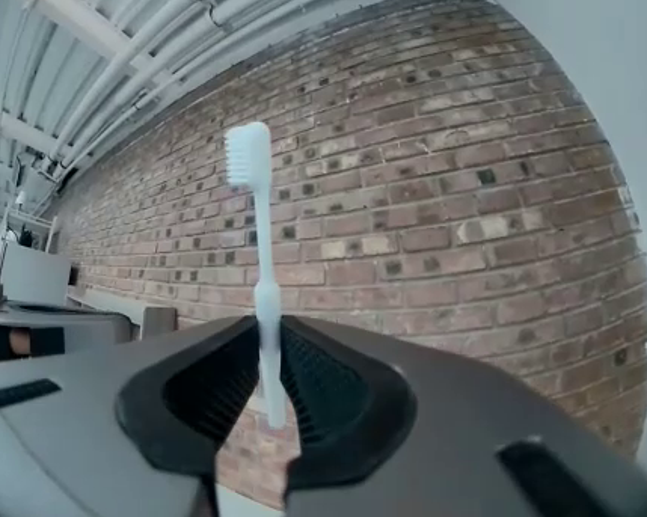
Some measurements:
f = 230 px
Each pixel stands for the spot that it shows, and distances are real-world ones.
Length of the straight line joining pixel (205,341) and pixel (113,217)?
149.6 cm.
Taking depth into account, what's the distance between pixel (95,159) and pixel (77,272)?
116.2 cm.
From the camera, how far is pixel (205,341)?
7.9 cm.
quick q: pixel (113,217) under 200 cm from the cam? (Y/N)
Y.
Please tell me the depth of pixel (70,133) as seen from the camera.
88.8 cm.
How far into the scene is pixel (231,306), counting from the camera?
63.2 cm.
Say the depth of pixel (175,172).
82.8 cm.
